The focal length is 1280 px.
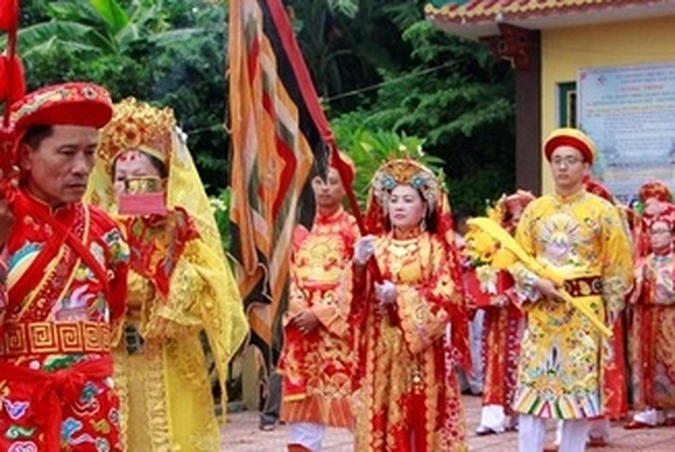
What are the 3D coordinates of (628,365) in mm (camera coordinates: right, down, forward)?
(2314, 1111, 10123)

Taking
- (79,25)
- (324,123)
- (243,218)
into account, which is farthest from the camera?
(79,25)

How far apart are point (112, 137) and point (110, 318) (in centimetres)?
102

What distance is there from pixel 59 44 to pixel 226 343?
1460cm

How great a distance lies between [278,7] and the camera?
7.22 m

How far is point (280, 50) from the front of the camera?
790 cm

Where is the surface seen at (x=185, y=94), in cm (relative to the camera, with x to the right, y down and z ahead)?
(-218, -188, 1864)

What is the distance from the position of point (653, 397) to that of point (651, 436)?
548 millimetres

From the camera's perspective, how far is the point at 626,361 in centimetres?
1009

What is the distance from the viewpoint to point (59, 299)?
11.1ft

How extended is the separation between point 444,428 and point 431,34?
43.8 ft

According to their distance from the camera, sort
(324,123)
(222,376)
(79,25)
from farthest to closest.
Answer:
(79,25), (324,123), (222,376)

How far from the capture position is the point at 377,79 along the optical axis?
21403 millimetres

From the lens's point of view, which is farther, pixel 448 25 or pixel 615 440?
pixel 448 25

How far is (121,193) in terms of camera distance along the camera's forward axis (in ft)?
14.3

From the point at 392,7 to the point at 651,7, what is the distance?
24.7 feet

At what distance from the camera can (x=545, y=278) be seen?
22.0 feet

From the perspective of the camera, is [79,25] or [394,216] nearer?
[394,216]

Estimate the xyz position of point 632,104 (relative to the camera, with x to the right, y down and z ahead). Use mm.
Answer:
(3173, -1297, 13889)

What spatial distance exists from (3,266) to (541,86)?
11.7 metres

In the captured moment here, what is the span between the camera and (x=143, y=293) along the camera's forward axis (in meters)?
4.23

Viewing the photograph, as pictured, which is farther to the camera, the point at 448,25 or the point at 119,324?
the point at 448,25

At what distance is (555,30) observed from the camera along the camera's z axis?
1435 cm
